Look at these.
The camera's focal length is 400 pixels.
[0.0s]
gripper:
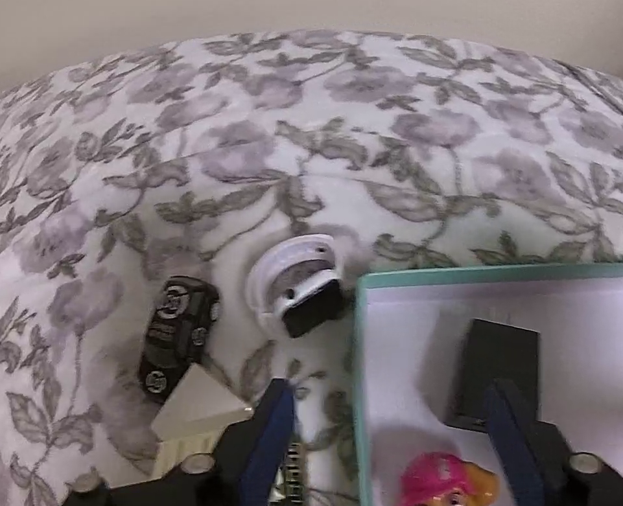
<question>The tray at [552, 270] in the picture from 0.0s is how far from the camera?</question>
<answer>19.0 cm</answer>
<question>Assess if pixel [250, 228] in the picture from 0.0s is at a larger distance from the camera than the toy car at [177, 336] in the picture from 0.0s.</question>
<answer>Yep</answer>
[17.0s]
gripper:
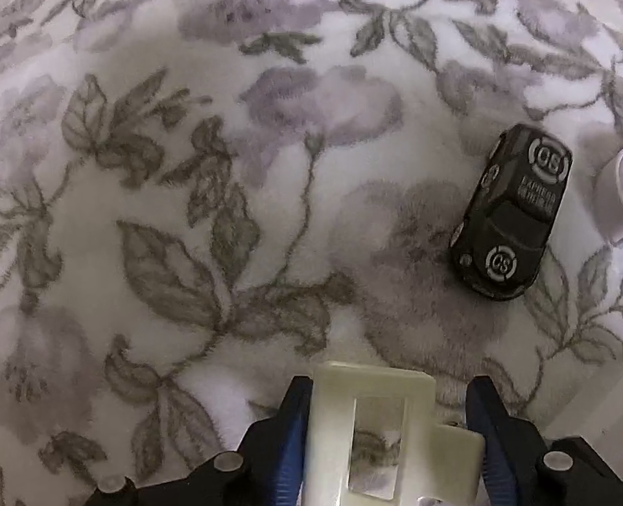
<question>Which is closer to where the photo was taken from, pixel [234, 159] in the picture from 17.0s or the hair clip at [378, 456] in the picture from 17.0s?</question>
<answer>The hair clip at [378, 456] in the picture from 17.0s</answer>
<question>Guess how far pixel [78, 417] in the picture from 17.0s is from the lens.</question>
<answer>12.6 cm</answer>
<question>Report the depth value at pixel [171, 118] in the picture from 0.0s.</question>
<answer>32.8 cm</answer>
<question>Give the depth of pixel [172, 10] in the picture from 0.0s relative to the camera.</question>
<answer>39.5 cm</answer>
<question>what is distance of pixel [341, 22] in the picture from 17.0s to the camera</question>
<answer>16.9 cm</answer>
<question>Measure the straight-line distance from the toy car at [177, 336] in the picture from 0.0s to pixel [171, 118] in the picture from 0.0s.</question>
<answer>21.6 cm</answer>
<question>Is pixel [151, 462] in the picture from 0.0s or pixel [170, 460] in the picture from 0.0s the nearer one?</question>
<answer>Pixel [170, 460] in the picture from 0.0s</answer>
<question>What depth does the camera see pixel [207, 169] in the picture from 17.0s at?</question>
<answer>15.0 cm</answer>
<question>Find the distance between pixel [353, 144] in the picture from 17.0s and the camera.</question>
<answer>15.2 cm</answer>
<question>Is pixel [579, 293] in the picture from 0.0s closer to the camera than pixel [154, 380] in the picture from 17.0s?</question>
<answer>Nope</answer>
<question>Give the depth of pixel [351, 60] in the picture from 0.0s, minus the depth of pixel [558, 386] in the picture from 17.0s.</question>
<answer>22.2 cm</answer>
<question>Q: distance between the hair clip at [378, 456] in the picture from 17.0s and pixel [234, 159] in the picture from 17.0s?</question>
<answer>12.1 cm</answer>
